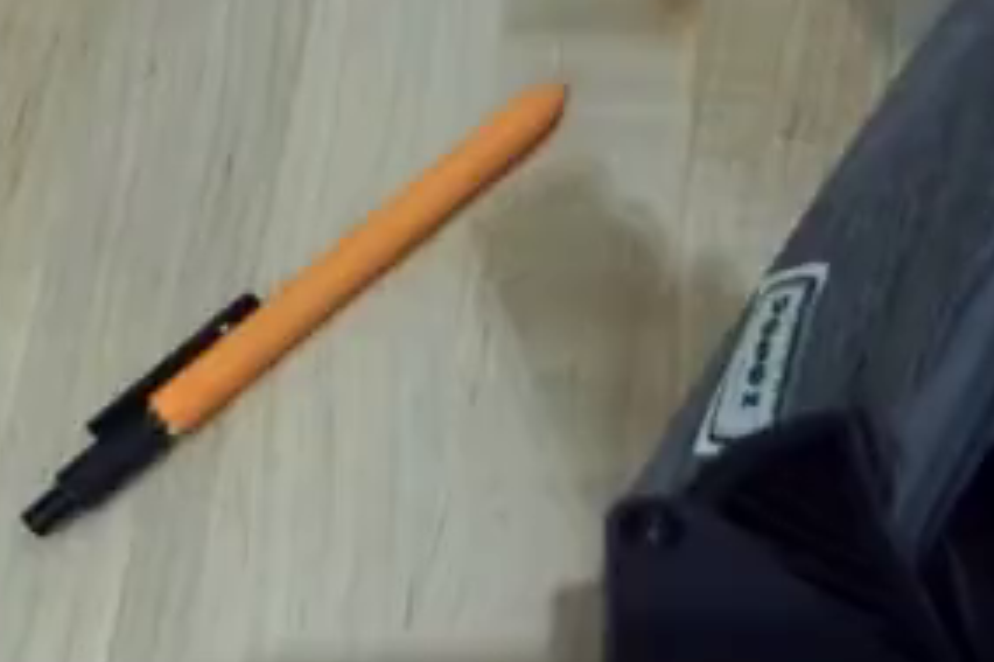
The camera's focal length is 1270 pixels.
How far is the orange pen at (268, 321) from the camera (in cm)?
26.8
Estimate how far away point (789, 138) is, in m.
0.293
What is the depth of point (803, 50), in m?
0.300
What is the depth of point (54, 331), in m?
0.275
